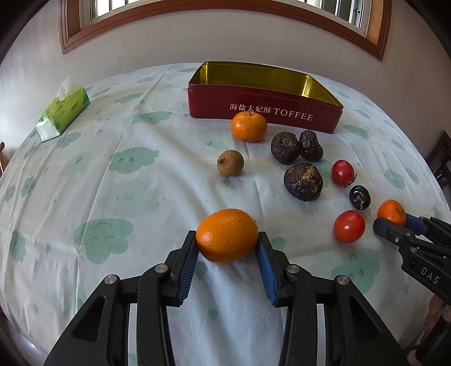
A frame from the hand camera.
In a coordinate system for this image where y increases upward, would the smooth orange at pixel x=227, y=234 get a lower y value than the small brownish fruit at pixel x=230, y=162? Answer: yes
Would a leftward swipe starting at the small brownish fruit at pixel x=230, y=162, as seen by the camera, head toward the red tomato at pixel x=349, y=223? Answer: no
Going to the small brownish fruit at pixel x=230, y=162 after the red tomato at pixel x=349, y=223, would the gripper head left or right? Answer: left
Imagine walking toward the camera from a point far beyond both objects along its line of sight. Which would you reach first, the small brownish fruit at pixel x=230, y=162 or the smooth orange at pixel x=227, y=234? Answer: the small brownish fruit
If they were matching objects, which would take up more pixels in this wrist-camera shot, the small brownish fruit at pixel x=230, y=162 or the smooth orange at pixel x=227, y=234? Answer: the smooth orange
